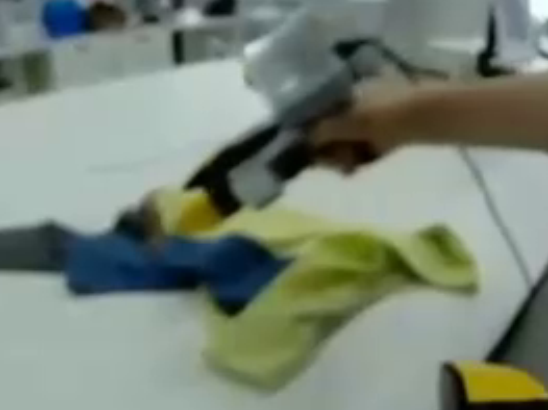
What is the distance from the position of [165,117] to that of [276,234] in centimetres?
50.1

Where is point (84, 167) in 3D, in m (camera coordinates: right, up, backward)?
(-0.303, 0.060, -0.664)

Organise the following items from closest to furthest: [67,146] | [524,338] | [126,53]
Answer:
[524,338]
[67,146]
[126,53]

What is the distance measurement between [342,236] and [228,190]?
156 mm

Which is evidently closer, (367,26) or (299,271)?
(299,271)

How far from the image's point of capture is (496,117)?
12.19 inches

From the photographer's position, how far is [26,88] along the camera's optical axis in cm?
283.3

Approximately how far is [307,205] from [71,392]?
1.268 ft

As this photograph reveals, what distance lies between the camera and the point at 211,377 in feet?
1.09

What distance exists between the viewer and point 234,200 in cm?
35.7

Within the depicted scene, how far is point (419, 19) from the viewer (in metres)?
5.02

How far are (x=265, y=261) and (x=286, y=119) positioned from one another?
170mm

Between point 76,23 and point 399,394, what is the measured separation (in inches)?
104.71

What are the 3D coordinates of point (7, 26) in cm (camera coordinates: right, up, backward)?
(-147.7, 102.2, -202.4)

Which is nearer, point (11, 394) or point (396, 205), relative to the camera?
point (11, 394)

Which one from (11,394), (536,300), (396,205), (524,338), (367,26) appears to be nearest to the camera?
(11,394)

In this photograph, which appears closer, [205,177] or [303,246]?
[205,177]

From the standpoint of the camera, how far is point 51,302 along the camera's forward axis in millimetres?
386

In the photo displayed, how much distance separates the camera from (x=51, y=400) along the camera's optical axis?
287mm

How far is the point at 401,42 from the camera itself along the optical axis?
17.504 feet

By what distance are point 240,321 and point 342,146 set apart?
0.570ft

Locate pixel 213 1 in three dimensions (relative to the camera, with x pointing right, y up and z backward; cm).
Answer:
(-42.2, 156.7, -312.9)

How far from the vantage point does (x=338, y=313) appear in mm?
391
